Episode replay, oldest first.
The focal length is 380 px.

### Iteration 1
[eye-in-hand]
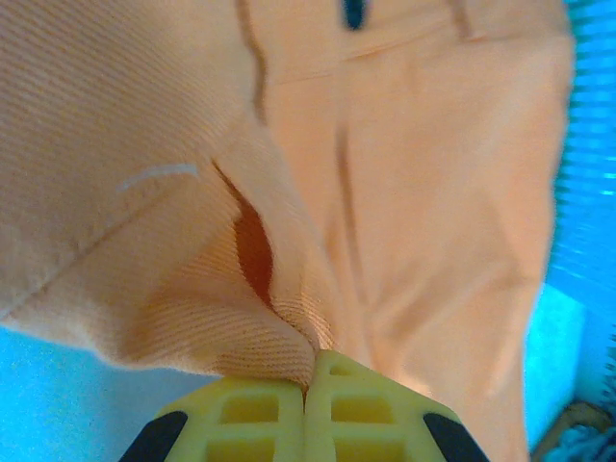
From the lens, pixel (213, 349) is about 80 mm away.
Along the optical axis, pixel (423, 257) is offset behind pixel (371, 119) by 46 mm.

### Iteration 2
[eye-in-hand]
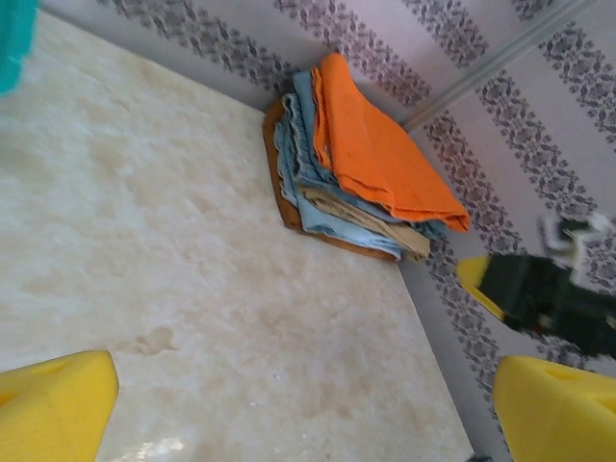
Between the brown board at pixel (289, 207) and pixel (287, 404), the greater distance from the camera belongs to the brown board at pixel (289, 207).
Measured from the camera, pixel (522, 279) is 352 mm away.
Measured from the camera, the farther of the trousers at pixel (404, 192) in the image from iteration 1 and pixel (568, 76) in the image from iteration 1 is pixel (568, 76) in the image from iteration 1.
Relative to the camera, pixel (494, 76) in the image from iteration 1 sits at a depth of 218 mm.
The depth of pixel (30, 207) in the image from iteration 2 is 348 mm.
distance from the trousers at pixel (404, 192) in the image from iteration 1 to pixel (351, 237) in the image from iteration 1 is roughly 41 mm
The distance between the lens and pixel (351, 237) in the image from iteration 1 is 202 mm.
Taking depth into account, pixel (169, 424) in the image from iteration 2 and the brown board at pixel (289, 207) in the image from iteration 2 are 366 mm apart.
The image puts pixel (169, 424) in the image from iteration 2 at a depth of 344 mm.
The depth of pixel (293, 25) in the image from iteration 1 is 155 mm.
